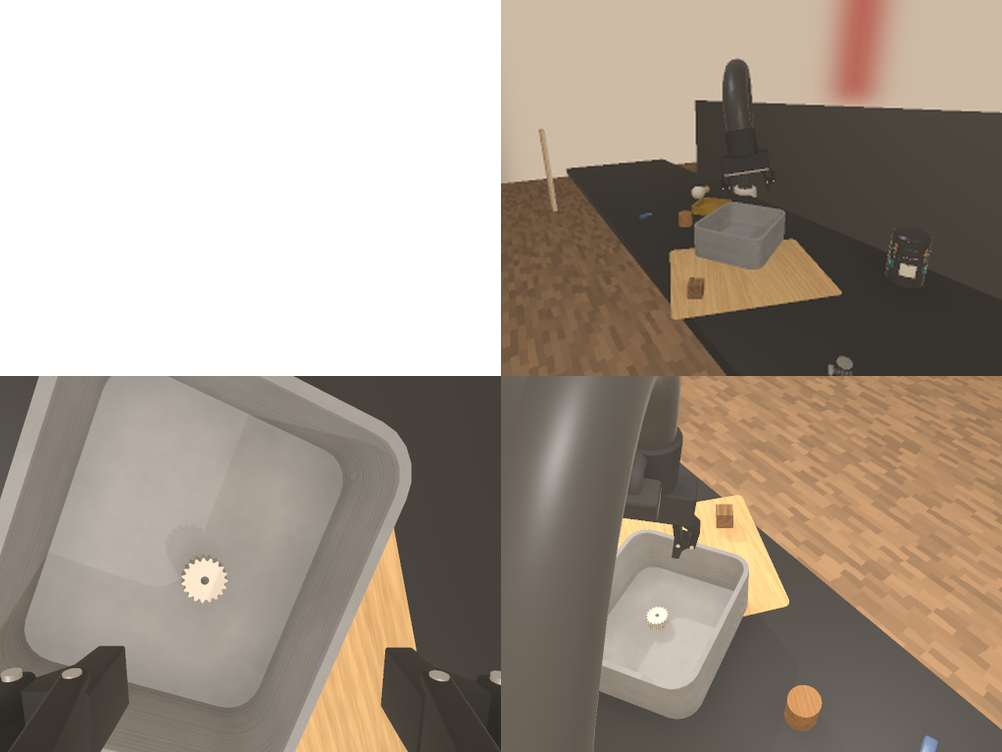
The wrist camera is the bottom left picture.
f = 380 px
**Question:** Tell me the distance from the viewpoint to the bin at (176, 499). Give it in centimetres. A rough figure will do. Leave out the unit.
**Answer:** 24

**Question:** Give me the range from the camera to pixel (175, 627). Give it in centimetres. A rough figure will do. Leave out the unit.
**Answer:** 26

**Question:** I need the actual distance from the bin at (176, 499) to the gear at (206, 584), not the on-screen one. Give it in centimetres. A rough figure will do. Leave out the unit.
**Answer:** 6

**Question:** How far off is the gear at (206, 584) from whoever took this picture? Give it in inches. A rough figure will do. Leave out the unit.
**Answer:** 10

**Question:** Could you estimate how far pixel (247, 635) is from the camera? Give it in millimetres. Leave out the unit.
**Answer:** 269

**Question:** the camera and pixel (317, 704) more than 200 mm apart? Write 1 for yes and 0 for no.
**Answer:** 1

